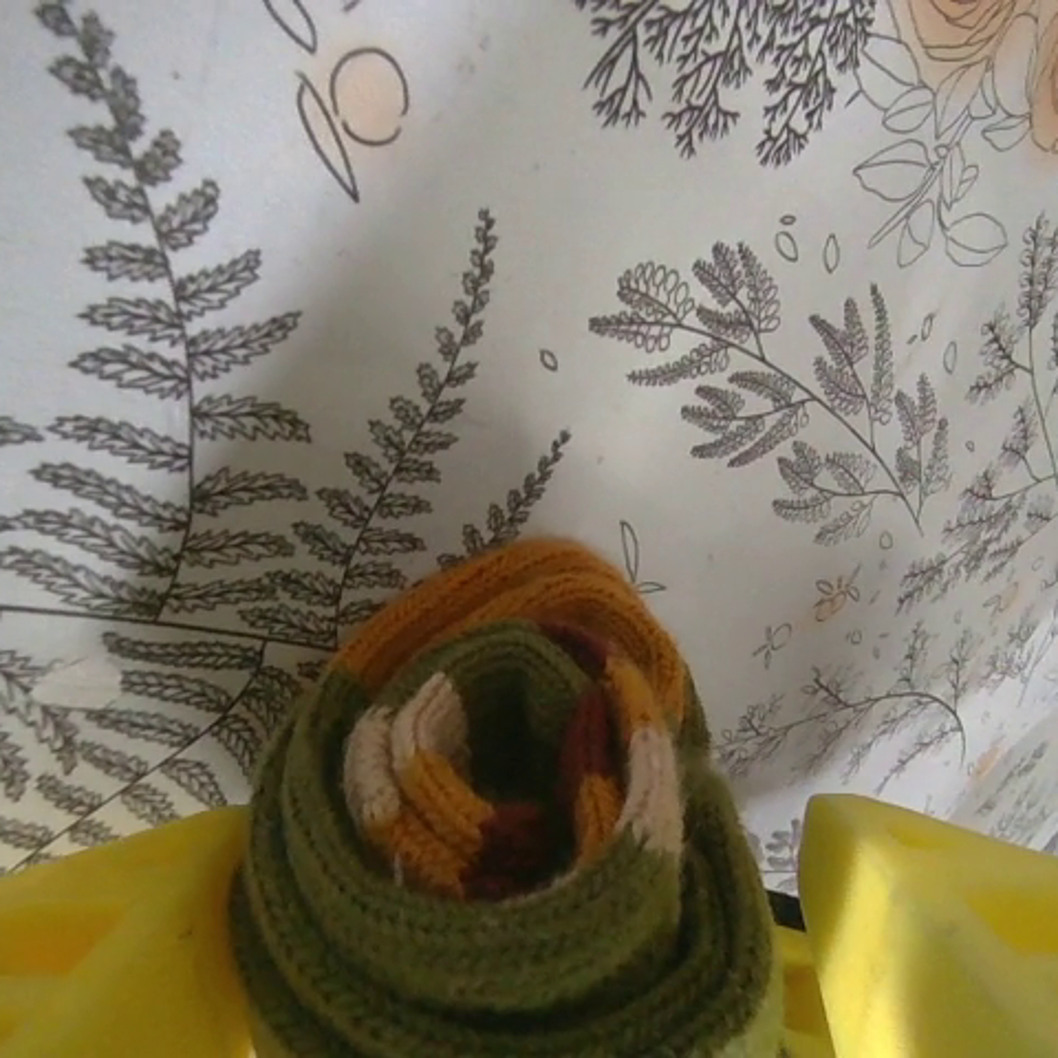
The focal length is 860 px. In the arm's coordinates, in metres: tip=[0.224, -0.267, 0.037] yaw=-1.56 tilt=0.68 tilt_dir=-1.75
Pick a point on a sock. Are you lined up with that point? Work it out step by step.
Sock: pixel (508, 882)
Spot straight below the gripper: (422, 722)
Error right in the image ≈ -0.011 m, after correcting for the viewing angle (in raw pixels, the point is right of the landing spot)
Error up in the image ≈ 0.013 m, after correcting for the viewing angle (in raw pixels, the point is below the landing spot)
Image right, in the arm's axes = (cos(yaw), sin(yaw)) = (cos(-1.56), sin(-1.56)) = (0.011, -1.000)
Image up, in the arm's axes = (-sin(yaw), cos(yaw)) = (1.000, 0.011)
Move = error right · image right + error up · image up = -0.011 · (0.011, -1.000) + 0.013 · (1.000, 0.011) = (0.013, 0.011) m
New position = tip + move = (0.224, -0.267) + (0.013, 0.011) = (0.237, -0.256) m
Length of the move = √(0.013² + 0.011²) = 0.017 m
Lined up (within 0.02 m)? 0.017 < 0.02, so yes
